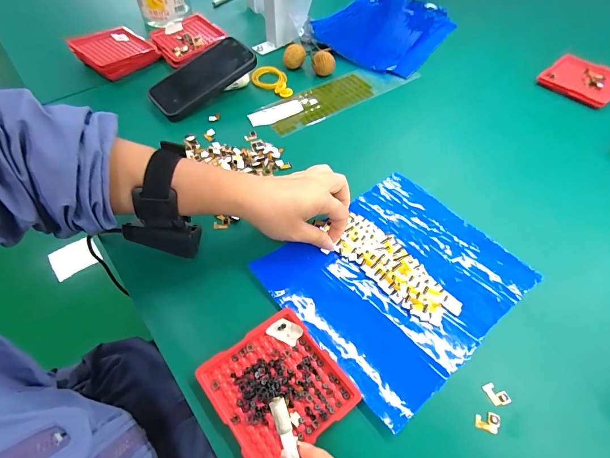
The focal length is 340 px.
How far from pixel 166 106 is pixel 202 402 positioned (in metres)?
0.398

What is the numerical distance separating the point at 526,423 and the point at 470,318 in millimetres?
90

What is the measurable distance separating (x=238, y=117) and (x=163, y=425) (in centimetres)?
40.1

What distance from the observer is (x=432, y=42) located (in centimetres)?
64.1

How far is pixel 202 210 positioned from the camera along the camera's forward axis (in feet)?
0.989

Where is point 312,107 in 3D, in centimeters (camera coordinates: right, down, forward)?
(0.9, -17.9, 51.7)

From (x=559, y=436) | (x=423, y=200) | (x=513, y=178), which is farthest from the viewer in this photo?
(x=513, y=178)

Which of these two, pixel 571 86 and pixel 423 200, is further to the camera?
pixel 571 86

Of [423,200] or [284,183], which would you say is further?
[423,200]

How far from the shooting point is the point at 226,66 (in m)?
0.502

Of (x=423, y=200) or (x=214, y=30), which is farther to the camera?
(x=214, y=30)

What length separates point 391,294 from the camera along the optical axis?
33.8 centimetres

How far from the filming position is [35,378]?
284mm

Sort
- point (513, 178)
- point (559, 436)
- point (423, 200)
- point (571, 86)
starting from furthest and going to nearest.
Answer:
point (571, 86) → point (513, 178) → point (423, 200) → point (559, 436)

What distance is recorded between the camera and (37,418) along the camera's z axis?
0.673ft

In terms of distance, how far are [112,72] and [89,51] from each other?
104 mm

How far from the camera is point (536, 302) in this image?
13.34 inches

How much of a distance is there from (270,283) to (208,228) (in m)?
0.096

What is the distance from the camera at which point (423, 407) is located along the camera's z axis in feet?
0.914

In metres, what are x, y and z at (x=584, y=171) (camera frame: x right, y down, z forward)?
(0.359, -0.073, 0.468)

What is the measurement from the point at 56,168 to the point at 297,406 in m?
0.254

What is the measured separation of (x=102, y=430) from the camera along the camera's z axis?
25.3 cm

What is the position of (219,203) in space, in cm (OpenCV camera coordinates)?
(-7.6, -2.2, 29.5)
